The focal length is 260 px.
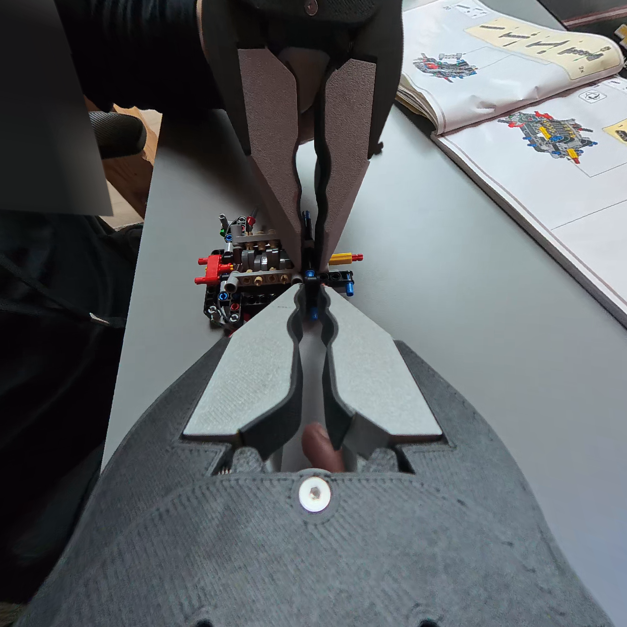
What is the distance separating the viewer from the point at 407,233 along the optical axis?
0.205 m

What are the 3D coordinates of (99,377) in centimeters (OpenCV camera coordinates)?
(-19.1, 5.7, 23.5)

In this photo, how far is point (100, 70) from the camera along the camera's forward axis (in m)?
0.255

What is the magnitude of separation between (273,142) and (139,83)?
249 mm

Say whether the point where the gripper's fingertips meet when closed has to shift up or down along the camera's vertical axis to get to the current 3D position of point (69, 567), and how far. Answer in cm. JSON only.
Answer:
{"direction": "down", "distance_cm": 5.6}

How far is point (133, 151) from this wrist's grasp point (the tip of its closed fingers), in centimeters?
35.7

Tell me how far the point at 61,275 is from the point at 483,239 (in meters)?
0.337

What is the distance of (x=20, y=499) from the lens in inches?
8.40

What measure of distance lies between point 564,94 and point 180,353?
409mm

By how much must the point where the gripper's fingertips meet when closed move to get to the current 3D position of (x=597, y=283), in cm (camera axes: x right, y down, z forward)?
(18.0, -0.5, 1.4)

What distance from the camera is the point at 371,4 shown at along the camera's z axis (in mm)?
115

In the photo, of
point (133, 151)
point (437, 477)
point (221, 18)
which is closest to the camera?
point (437, 477)

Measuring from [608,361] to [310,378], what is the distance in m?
0.172

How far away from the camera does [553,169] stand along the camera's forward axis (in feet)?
0.691

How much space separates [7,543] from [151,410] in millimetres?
304

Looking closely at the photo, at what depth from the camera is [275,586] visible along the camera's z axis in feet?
0.129

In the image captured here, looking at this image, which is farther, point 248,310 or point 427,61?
point 427,61

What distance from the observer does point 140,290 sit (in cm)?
20.7

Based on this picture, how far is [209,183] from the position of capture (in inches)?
10.01

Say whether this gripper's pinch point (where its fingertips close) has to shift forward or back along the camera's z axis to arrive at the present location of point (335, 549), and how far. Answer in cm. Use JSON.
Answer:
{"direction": "back", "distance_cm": 11.0}

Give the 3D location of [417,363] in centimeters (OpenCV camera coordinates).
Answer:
(3.4, 1.6, 8.6)

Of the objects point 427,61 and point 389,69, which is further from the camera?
point 427,61

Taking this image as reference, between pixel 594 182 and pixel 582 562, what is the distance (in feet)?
0.812

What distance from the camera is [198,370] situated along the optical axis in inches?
3.24

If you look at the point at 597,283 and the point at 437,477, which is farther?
the point at 597,283

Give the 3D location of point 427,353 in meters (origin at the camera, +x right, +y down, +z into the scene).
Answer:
(0.071, 0.025, 0.164)

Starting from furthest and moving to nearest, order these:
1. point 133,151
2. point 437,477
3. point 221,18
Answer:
point 133,151 > point 221,18 > point 437,477
